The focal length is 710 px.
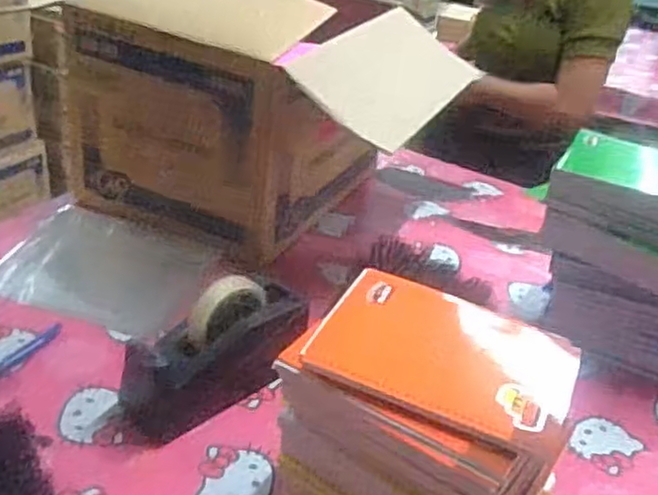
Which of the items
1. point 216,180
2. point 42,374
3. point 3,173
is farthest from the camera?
point 3,173

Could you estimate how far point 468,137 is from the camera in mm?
1469

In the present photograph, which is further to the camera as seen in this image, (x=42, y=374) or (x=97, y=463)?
(x=42, y=374)

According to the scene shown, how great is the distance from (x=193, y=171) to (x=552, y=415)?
0.640m

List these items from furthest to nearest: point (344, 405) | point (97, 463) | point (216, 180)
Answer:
1. point (216, 180)
2. point (97, 463)
3. point (344, 405)

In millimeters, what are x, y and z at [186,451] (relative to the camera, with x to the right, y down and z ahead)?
(-143, 205, 716)

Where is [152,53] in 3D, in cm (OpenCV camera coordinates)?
(-23.7, -26.0, 95.5)

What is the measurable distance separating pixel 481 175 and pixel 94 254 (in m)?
0.732

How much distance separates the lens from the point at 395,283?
2.231 feet

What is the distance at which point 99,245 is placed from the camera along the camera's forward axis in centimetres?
104.6

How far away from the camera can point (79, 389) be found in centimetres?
77.5

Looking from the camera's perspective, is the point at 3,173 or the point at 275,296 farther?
the point at 3,173

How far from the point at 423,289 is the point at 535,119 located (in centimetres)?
87.8

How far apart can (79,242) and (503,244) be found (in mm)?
659

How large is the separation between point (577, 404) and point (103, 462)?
0.544 metres

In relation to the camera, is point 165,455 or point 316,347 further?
point 165,455

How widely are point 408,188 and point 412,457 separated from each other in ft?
2.731

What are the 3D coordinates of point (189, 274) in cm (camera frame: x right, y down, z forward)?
(-21.1, 4.1, 107.9)

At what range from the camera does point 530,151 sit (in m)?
1.455

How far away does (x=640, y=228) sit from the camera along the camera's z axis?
84.1cm

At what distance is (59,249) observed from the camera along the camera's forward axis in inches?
40.10

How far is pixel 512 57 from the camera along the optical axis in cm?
144.4

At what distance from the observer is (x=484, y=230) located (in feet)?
3.991
